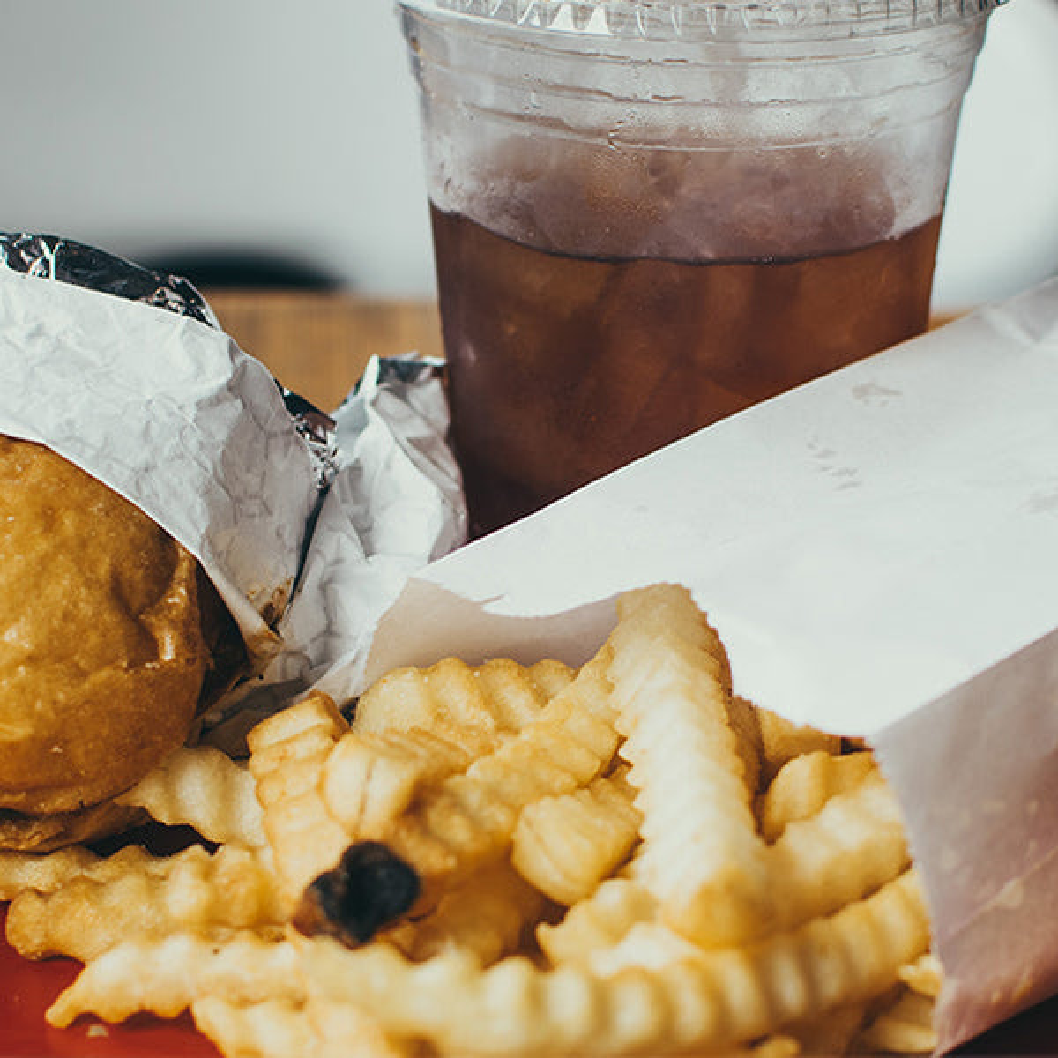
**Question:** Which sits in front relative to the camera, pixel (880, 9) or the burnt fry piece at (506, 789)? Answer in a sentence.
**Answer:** Of pixel (880, 9) and the burnt fry piece at (506, 789), nearest the camera position is the burnt fry piece at (506, 789).

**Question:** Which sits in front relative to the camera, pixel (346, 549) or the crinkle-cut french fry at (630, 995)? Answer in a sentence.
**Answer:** Of pixel (346, 549) and the crinkle-cut french fry at (630, 995), nearest the camera position is the crinkle-cut french fry at (630, 995).

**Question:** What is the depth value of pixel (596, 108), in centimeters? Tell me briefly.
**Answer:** The camera sees pixel (596, 108) at a depth of 38.1 centimeters.

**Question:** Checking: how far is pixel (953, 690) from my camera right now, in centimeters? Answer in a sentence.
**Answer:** From the viewpoint of this photo, pixel (953, 690) is 29.6 centimeters away.

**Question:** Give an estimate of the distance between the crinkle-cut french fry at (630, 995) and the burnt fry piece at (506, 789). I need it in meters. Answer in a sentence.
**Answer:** The distance separating the crinkle-cut french fry at (630, 995) and the burnt fry piece at (506, 789) is roughly 0.041 meters.

